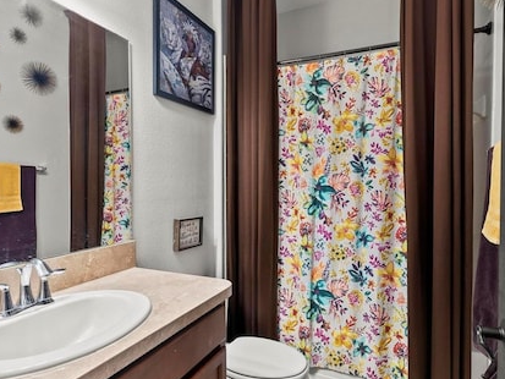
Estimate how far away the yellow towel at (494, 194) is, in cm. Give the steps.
Endpoints: (495, 143), (491, 243)
Physical size ≈ 33.1 cm
Apparent size = √((495 − 491)² + (243 − 143)²) = 100 px
Focal length ≈ 320 px
Distance = focal length × physical size / apparent size = 320 × 33.1 / 100 = 105.9 cm
